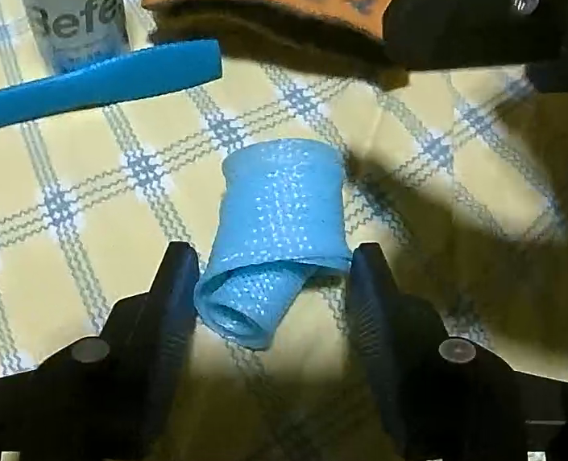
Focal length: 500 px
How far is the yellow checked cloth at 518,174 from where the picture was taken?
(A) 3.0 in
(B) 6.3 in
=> (B) 6.3 in
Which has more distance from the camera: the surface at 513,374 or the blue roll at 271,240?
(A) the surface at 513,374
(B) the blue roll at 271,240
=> (B) the blue roll at 271,240
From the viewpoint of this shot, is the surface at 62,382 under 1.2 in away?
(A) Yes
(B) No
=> (B) No
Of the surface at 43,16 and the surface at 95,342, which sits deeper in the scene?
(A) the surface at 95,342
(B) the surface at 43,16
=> (B) the surface at 43,16
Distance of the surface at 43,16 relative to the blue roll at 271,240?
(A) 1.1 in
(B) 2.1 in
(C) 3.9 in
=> (C) 3.9 in
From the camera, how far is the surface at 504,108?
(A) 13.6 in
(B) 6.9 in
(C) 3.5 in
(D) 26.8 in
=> (B) 6.9 in
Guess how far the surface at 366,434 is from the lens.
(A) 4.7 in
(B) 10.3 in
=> (A) 4.7 in
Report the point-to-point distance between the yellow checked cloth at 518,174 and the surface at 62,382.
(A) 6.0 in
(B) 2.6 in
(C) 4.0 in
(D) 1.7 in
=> (A) 6.0 in
